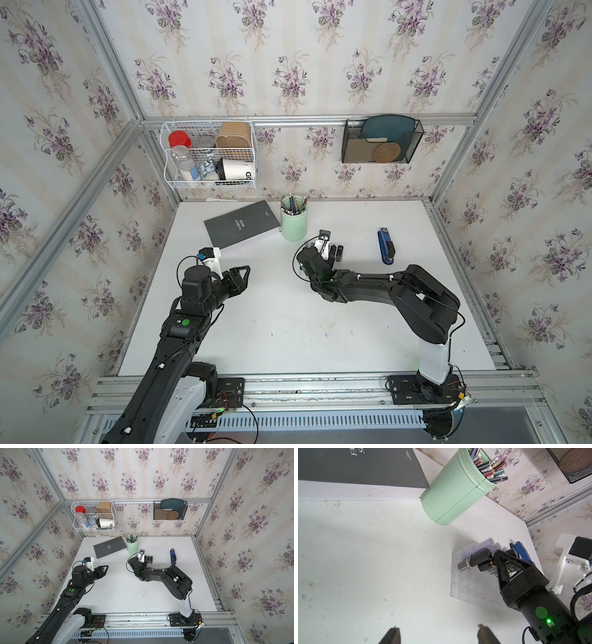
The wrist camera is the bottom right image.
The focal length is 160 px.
To reach the organizer @ column 472, row 591, the hand has to go right.
The forward offset of the organizer @ column 472, row 591 from the gripper's fingertips along the approach axis is 23.4 centimeters.
